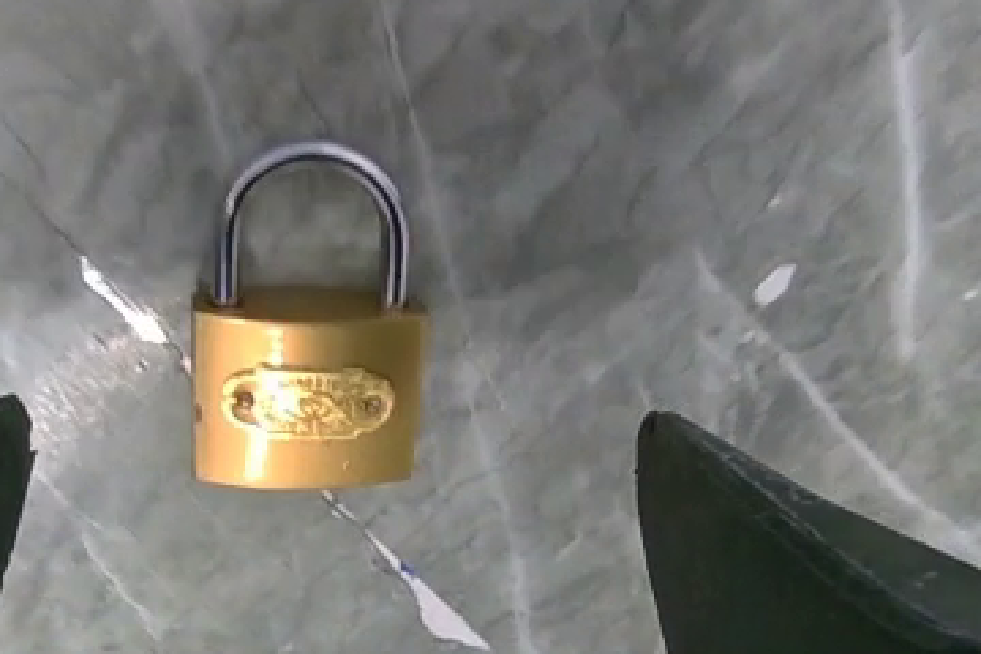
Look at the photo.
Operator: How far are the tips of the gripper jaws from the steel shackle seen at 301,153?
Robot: About 0.043 m from the steel shackle seen at 301,153.
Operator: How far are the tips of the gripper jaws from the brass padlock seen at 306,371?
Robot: About 0.019 m from the brass padlock seen at 306,371.
